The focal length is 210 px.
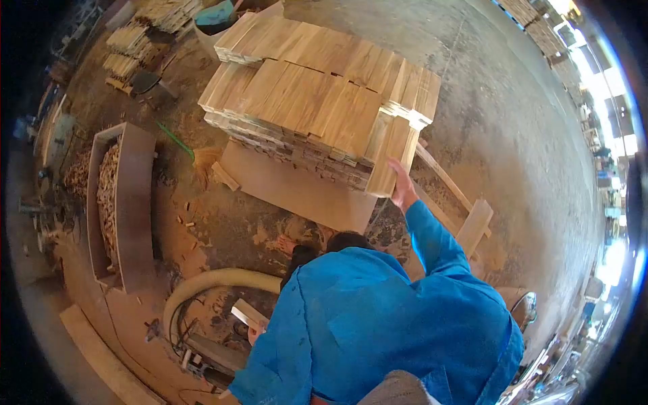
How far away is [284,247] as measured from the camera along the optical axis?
1.446m

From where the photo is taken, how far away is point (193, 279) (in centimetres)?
139.3

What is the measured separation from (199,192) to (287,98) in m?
1.202

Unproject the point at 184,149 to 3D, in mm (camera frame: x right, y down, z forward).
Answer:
(-1162, -450, 1395)

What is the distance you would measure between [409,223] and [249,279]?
1321 millimetres

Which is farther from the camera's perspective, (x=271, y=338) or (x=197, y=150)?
(x=197, y=150)

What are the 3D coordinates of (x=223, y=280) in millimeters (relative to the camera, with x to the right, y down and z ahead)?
(-800, 605, 1422)

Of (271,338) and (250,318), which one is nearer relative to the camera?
(271,338)

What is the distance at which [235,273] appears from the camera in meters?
1.433

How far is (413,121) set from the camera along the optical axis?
70.0 cm

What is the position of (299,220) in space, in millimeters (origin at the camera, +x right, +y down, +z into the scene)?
(-178, 112, 1452)

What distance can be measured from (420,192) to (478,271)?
105.6 cm

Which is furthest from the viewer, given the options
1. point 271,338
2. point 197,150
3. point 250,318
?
point 197,150

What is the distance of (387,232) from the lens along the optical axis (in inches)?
60.86

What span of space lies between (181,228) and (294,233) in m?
0.947

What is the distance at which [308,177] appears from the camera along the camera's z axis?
243.5 cm

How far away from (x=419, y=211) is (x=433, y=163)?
1123mm

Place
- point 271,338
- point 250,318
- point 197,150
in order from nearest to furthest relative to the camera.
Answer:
1. point 271,338
2. point 250,318
3. point 197,150

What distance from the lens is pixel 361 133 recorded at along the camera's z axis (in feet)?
2.095

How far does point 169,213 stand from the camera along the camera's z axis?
1369 millimetres

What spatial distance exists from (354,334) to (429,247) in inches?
12.04

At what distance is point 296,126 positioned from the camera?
0.623 metres
